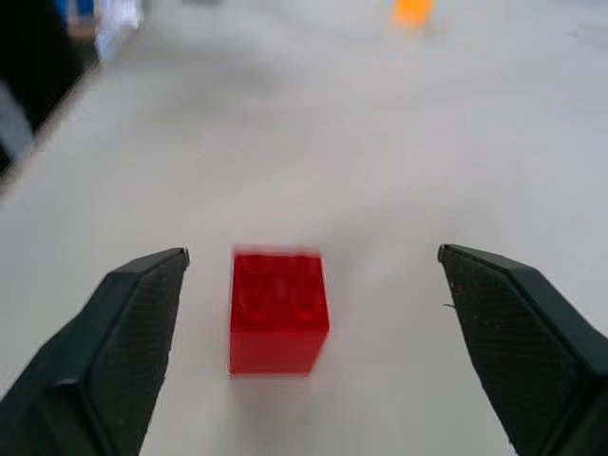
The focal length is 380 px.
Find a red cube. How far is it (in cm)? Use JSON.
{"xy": [279, 318], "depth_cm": 11.8}
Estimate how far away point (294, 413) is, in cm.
13.3
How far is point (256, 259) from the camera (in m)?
0.131
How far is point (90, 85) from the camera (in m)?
0.259
